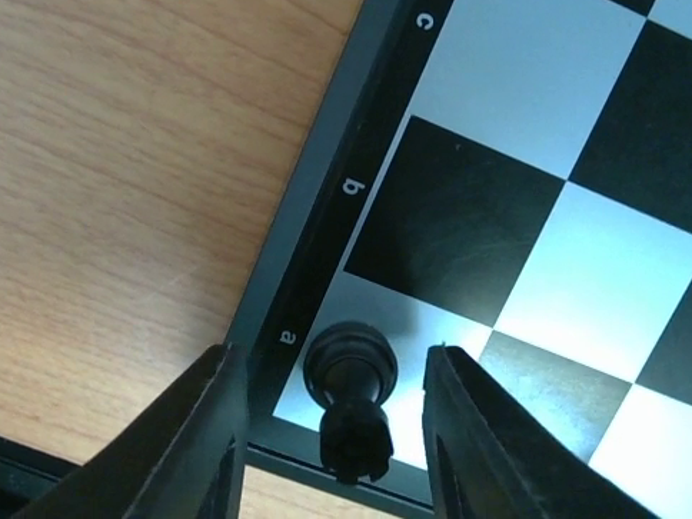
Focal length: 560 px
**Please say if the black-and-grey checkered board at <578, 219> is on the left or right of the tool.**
right

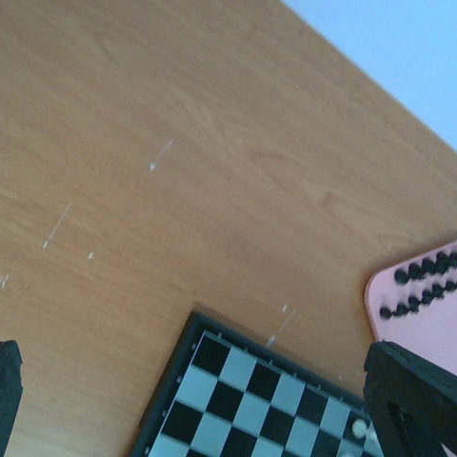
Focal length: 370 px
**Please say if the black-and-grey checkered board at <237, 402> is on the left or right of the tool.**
right

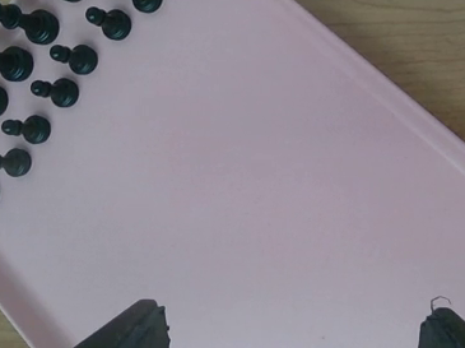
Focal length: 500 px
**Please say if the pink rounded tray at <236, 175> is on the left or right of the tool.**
left

